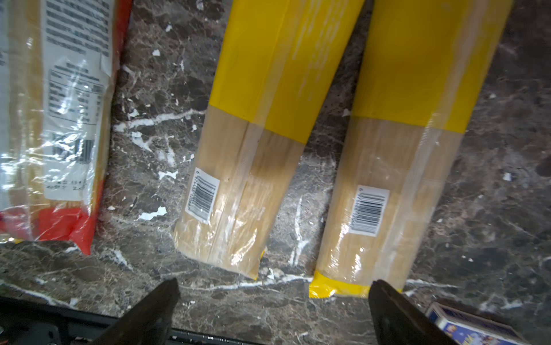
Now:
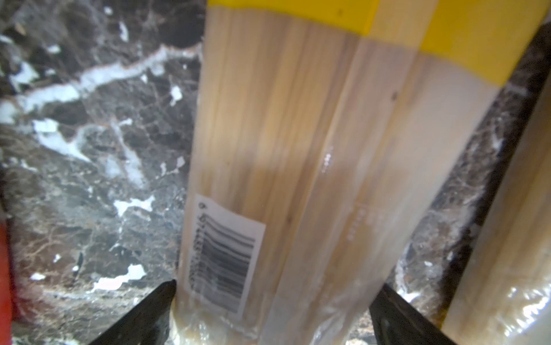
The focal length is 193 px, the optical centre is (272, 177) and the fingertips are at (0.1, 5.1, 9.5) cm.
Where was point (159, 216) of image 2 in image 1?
[178, 181]
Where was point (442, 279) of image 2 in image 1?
[319, 233]
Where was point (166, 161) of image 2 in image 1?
[186, 155]
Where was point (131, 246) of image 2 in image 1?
[162, 196]
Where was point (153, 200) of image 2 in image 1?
[177, 173]
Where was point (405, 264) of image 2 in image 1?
[299, 222]
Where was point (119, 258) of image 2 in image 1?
[155, 202]
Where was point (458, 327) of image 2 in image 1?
[320, 258]
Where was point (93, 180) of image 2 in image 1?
[151, 160]
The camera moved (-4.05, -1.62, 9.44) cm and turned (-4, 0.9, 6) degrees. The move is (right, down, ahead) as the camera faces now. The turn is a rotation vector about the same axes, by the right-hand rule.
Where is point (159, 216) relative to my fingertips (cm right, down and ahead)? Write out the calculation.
Same point in image 1: (178, 181)
Lens distortion: small
Corrected for the turn = (178, 181) rotated by (4, -0.9, -6) degrees = (175, 178)
Shift in y = 178 - 216 = -38 px
Pixels from centre = 178 - 177 = 1 px
Depth = (focal length * move down - pixels from centre * move ahead) / shift = (193 * (-1.62) - 1 * 9.44) / (-38) = (-312.66 - 9.44) / (-38) = -322.1 / (-38) = 8.5 cm
Right of the camera = (x - centre x) * depth / focal length = (159 - 272) * 8.5 / 193 = -5.0 cm
Down from the camera = (y - centre y) * depth / focal length = (216 - 177) * 8.5 / 193 = 1.7 cm
From the fingertips = (right, down, depth) - fingertips = (-5.0, 1.7, 8.5) - (0.1, 5.1, 9.5) = (-5.1, -3.4, -1.0) cm
Between the fingers? no
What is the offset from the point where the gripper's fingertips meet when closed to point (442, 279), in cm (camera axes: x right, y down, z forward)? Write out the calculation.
Same point in image 1: (319, 233)
Lens distortion: small
Corrected for the turn = (319, 233) rotated by (4, -0.9, -6) degrees = (320, 214)
Shift in x = 320 - 442 = -122 px
Pixels from centre = 320 - 272 = 48 px
Depth = (focal length * move right - pixels from centre * move ahead) / shift = (193 * (-4.05) - 48 * 9.44) / (-122) = (-781.65 - 453.12) / (-122) = -1234.77 / (-122) = 10.1 cm
Right of the camera: about 8.9 cm
Down from the camera: about 5.0 cm
From the fingertips = (right, down, depth) - fingertips = (8.9, 5.0, 10.1) - (0.1, 5.1, 9.5) = (8.8, -0.1, 0.6) cm
Between the fingers? no
